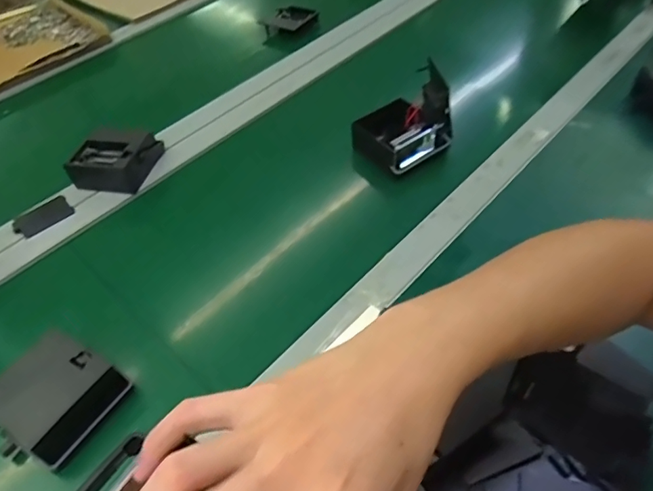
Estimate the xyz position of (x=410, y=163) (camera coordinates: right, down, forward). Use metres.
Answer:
(0.105, -0.101, 0.635)

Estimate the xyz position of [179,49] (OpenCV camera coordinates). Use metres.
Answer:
(-0.282, -0.375, 0.978)

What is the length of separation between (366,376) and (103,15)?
1.059 m

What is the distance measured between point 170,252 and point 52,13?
53.3 centimetres

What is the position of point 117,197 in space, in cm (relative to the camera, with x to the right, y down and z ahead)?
(-26.4, -6.1, 64.6)

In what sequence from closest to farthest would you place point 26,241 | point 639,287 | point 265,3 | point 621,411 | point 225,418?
point 225,418 → point 639,287 → point 621,411 → point 26,241 → point 265,3

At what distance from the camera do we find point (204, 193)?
3.107ft

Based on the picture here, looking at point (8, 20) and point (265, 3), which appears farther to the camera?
point (265, 3)

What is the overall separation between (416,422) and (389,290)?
28.5cm

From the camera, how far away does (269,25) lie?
0.931 metres

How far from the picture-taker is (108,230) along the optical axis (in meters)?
0.933

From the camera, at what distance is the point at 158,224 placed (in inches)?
37.90

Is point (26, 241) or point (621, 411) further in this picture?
point (26, 241)

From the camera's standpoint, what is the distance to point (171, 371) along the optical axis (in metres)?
1.039

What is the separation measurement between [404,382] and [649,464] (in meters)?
0.304

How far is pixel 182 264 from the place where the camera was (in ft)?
3.347

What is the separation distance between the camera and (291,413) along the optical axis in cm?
21.5

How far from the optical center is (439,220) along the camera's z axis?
0.567 metres

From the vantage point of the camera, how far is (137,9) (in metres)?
1.530

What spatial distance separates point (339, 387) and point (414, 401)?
1.38 inches

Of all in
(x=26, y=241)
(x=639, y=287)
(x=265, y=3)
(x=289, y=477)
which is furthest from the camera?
(x=265, y=3)

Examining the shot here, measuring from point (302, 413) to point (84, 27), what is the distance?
996mm

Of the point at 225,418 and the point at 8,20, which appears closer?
the point at 225,418
